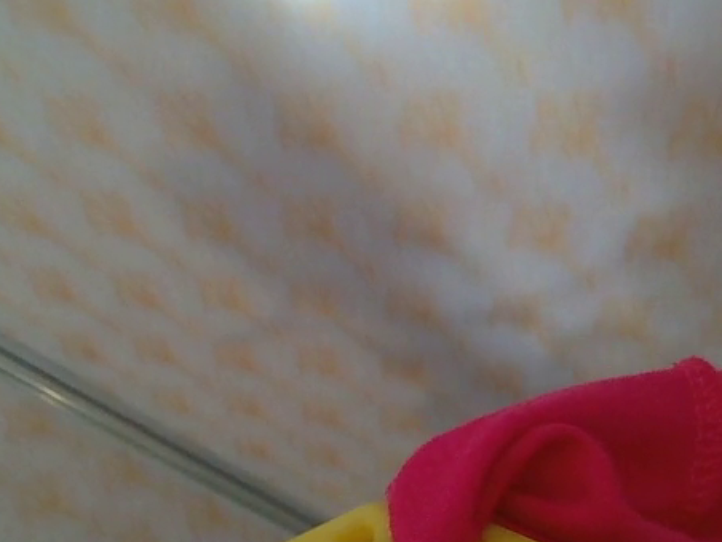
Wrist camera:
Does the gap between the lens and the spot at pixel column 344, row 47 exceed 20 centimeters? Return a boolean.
True
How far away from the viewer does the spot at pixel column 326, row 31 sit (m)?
The camera is 0.419 meters from the spot at pixel column 326, row 31.
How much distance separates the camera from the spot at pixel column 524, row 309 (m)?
Roughly 0.545 meters.
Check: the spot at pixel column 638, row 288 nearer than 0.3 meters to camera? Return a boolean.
False
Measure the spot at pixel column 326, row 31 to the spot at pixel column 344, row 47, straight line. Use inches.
Estimated: 0.6 inches.
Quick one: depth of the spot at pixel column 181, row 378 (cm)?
Looks like 73.2 centimeters.
